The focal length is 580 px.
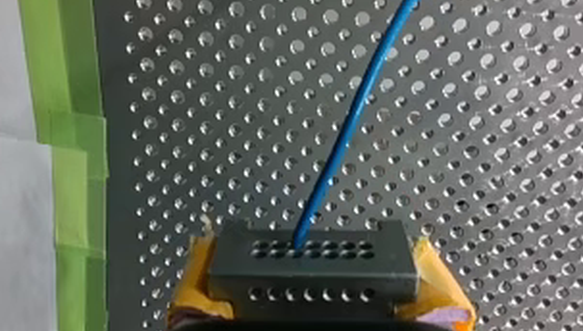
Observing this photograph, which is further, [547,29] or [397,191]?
[397,191]

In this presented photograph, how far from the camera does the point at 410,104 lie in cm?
37.8

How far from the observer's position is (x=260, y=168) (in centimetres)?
40.7

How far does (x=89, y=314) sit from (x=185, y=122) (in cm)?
18.9

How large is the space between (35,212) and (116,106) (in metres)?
0.114

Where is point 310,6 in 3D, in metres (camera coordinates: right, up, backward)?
(0.012, 0.099, -0.363)

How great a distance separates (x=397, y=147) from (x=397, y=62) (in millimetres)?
57

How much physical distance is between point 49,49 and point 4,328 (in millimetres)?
251

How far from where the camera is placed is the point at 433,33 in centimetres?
36.0

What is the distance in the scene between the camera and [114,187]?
427mm

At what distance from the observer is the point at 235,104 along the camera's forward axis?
0.395 m

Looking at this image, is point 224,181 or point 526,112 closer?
point 526,112

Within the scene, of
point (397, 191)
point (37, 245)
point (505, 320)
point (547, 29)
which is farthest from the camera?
point (37, 245)

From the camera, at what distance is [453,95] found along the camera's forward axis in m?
0.373

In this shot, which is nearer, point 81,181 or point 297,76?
point 297,76

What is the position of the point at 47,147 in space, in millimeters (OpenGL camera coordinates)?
(-176, 13, -423)

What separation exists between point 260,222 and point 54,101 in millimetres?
166

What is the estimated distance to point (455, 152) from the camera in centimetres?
38.6

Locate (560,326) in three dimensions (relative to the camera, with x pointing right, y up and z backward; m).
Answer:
(0.199, -0.119, -0.424)

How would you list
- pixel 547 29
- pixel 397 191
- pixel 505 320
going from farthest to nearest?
pixel 505 320 → pixel 397 191 → pixel 547 29

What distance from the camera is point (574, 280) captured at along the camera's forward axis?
1.343 ft

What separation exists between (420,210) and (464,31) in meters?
0.125

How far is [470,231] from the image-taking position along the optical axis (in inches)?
15.98
